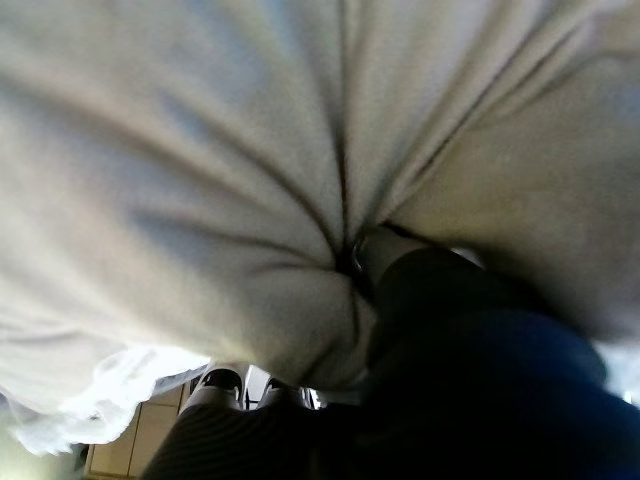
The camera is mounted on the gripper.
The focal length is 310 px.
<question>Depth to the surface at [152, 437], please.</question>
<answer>Somewhere near 117 centimeters.</answer>
